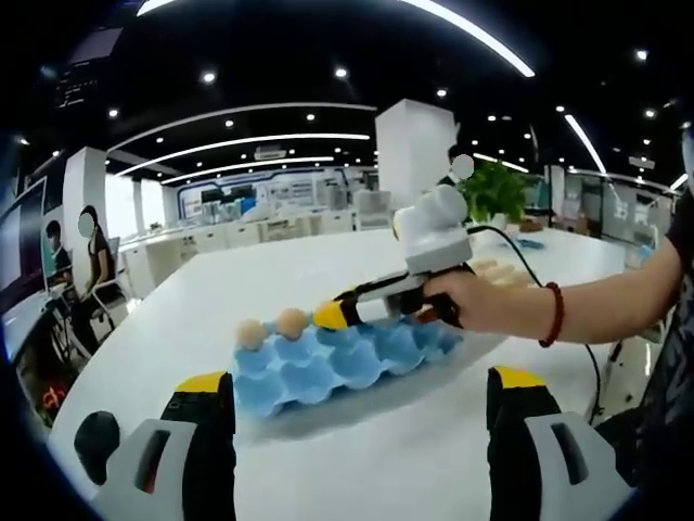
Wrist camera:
how far is the tan egg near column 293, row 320 from the camera along each axis (x right, y down, z forward)? give three numbers in cm. (-7.2, 6.3, 25.4)
